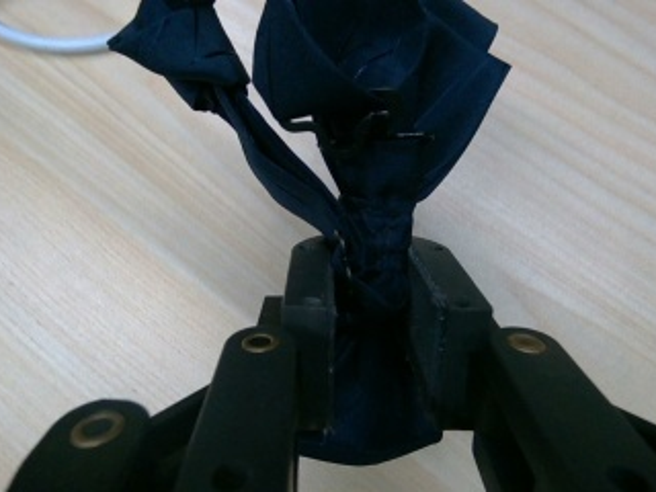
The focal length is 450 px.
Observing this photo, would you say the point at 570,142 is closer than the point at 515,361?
No

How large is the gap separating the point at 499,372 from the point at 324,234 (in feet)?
0.15

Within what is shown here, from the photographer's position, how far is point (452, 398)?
0.253 feet

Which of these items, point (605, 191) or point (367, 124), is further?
point (605, 191)

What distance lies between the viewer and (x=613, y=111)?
0.555ft

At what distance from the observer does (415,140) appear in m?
0.08

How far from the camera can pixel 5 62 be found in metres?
0.18

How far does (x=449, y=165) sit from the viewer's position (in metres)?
0.09

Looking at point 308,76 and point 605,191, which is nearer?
point 308,76

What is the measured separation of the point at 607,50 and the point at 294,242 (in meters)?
0.14

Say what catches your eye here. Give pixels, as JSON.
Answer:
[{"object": "dark navy bow tie", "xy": [376, 83]}]

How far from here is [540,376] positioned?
64 mm

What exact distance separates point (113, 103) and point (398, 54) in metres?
0.14

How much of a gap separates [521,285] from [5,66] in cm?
22.0

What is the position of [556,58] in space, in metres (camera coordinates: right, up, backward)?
(0.090, 0.074, -0.174)

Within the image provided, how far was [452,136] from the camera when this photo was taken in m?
0.09

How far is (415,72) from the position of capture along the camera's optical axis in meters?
0.08

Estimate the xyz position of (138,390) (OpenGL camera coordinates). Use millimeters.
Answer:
(-67, -51, -157)
